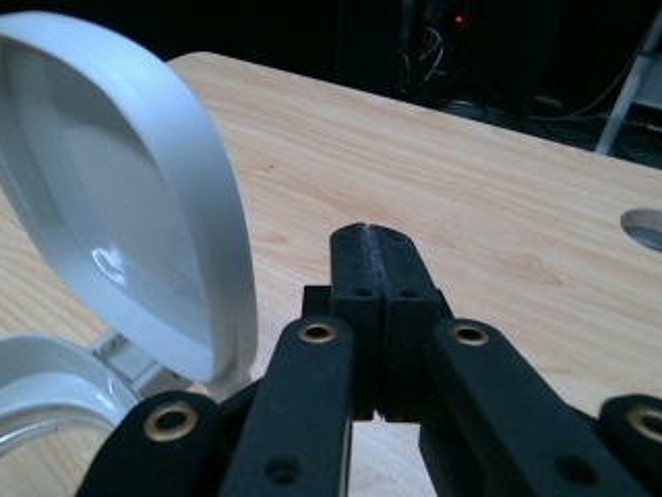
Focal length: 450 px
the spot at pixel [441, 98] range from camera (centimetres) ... 166.2
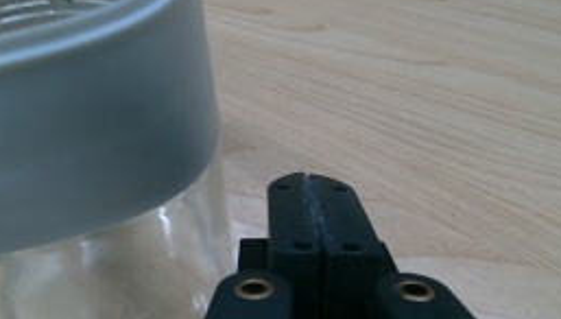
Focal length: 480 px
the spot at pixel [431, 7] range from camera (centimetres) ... 27.5
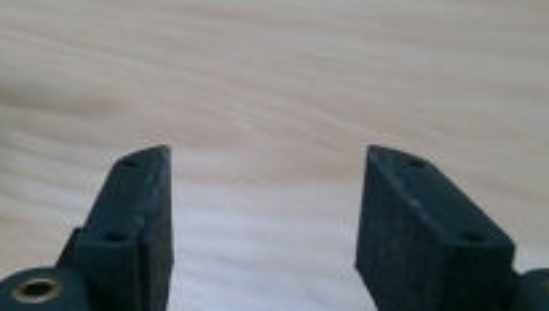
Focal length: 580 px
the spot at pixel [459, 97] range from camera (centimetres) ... 21.7
